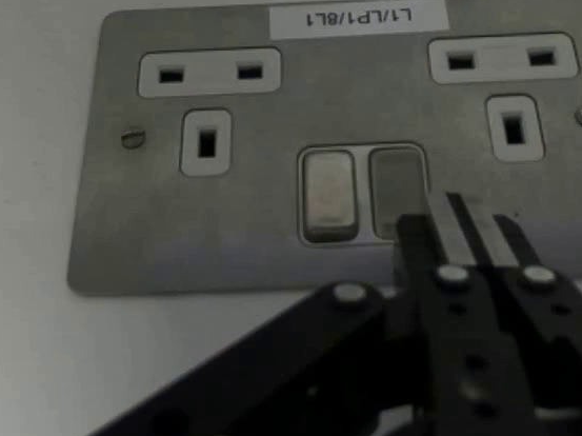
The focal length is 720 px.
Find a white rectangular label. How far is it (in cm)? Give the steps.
Position in the image: (359, 20)
Edges: (270, 23), (447, 14)
Apparent size = sqrt((447 - 270)^2 + (23 - 14)^2) = 177 px
Real size: about 5.1 cm
Depth = focal length * real size / apparent size = 720 * 5.1 / 177 = 20.7 cm
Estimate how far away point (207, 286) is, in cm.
17.4
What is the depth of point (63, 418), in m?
0.163
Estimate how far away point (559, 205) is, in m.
0.179
